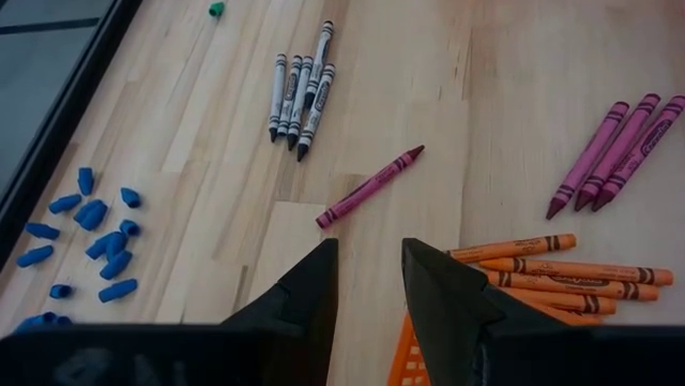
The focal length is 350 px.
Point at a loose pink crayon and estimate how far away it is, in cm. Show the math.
Location: (368, 187)
Edges: (318, 225), (424, 147)
Size in pixels = sqrt((424 - 318)^2 + (225 - 147)^2) = 132 px
Actual size ≈ 9.2 cm
Depth = focal length * actual size / size in pixels = 350 * 9.2 / 132 = 24.4 cm
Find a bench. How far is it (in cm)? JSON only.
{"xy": [450, 87], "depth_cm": 26.1}
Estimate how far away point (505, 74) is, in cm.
25.4
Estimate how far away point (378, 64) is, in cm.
28.7
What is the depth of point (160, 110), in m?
0.335
